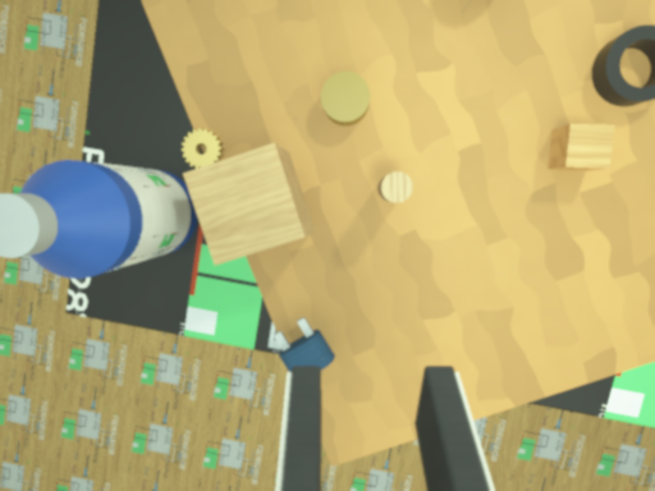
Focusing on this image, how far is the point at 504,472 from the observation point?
4.038 feet

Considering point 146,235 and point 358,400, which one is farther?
point 358,400

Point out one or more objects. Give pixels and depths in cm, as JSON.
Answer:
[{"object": "gear", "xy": [197, 142], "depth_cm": 34.0}, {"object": "bottle", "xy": [95, 218], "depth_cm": 23.4}, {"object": "cube", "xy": [581, 147], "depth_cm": 30.3}, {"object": "block", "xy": [248, 202], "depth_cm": 28.7}, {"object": "plug", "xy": [305, 348], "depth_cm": 33.7}, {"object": "cylinder", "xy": [346, 97], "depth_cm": 31.8}]

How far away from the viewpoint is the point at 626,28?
319 millimetres

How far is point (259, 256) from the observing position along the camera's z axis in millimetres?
356

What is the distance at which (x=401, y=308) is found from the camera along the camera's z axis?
353mm

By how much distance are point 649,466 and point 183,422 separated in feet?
4.252

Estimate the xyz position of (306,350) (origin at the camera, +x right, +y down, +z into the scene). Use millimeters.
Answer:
(-16, 80, 337)

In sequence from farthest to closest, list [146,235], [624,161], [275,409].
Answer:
[275,409]
[624,161]
[146,235]

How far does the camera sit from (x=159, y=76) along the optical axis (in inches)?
13.58

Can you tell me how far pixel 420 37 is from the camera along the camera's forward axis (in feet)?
1.079

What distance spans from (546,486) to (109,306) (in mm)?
1322

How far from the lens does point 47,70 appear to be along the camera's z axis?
1187 millimetres

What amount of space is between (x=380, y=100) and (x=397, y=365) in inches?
8.24

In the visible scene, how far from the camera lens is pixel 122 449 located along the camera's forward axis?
1300mm

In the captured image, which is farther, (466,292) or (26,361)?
(26,361)

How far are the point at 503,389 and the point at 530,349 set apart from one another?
39mm

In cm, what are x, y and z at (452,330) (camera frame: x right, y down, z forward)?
(9.9, 6.8, 35.2)
